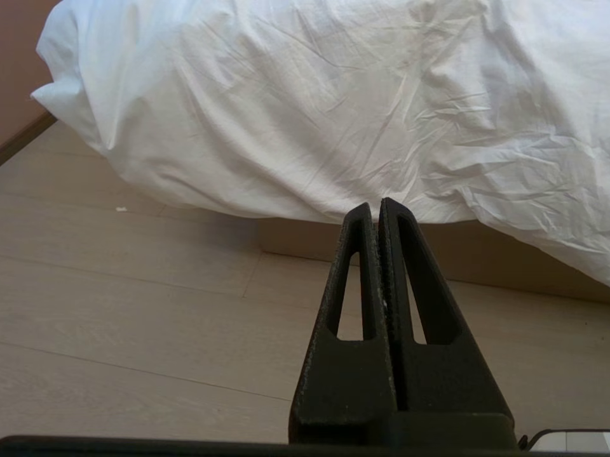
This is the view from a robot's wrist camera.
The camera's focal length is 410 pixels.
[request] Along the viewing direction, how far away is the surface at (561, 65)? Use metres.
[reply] 0.435
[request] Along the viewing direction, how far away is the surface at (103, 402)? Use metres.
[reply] 0.784
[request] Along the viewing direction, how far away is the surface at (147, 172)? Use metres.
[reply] 0.672
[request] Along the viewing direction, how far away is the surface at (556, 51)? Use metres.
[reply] 0.437
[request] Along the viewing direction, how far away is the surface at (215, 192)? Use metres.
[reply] 0.662
